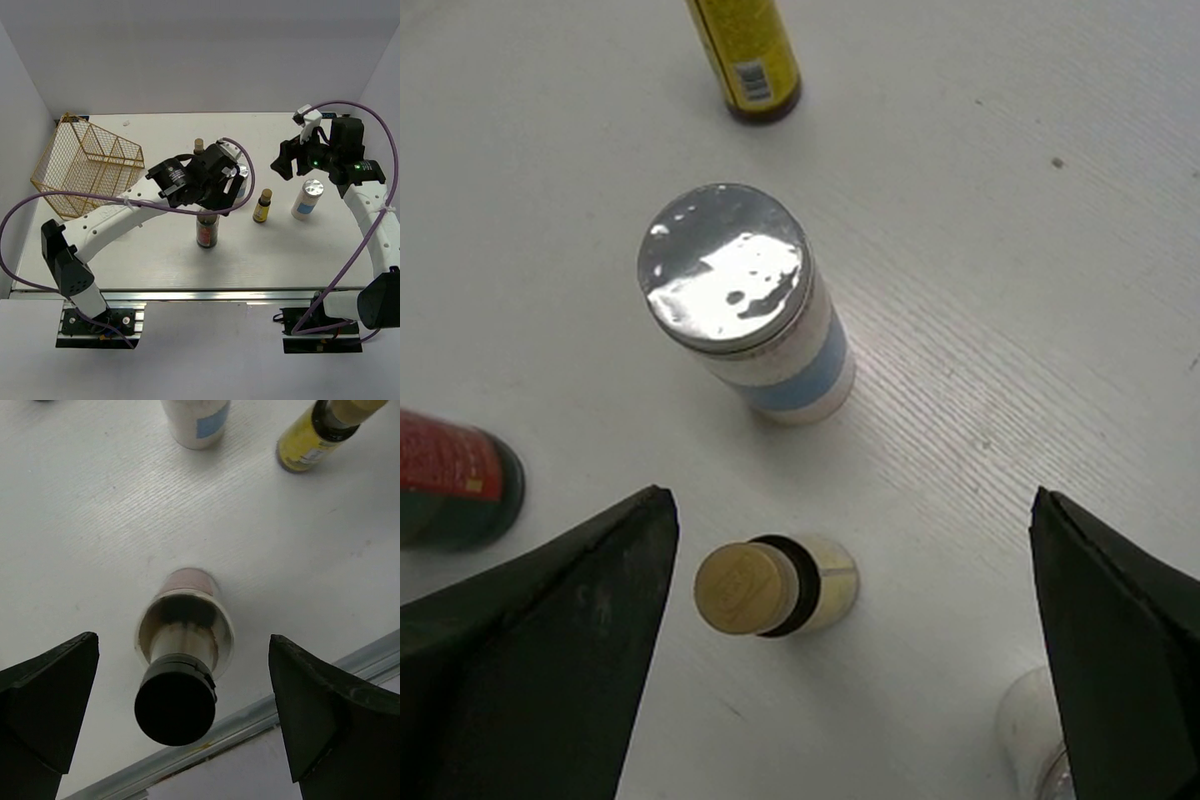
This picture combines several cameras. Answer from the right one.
- How far sideways must you move the gripper to be aligned with the amber bottle @ (770, 589)? No need to be exact.
- That's 0.03 m left.
- Determine if the end effector, advanced 0.01 m along its pointing direction, would still be short of the amber bottle @ (770, 589).
- yes
